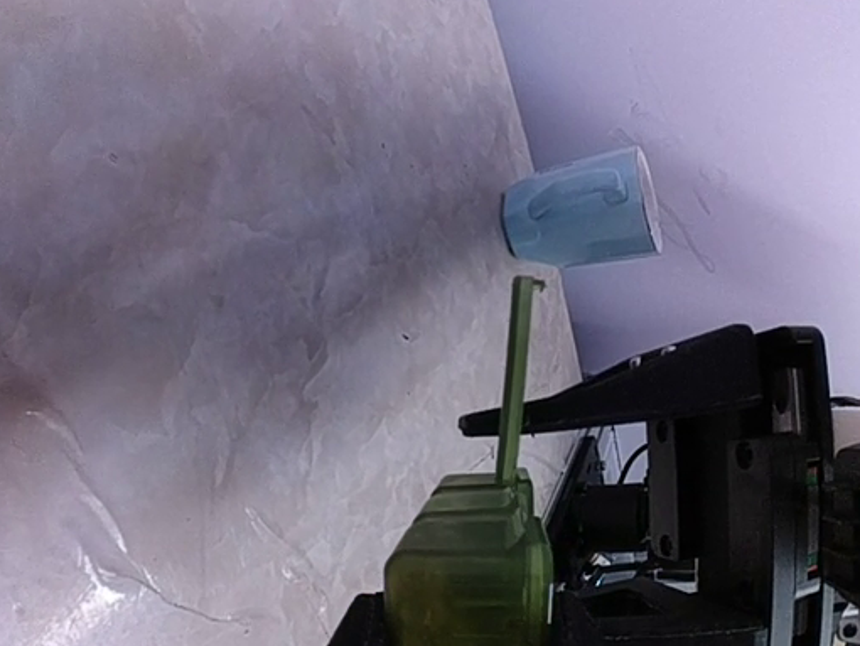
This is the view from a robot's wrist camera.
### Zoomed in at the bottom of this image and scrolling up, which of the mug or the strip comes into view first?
The strip

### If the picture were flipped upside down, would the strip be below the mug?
No

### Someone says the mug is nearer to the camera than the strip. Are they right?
No

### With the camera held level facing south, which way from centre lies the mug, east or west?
West

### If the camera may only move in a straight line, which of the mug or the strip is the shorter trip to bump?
The strip

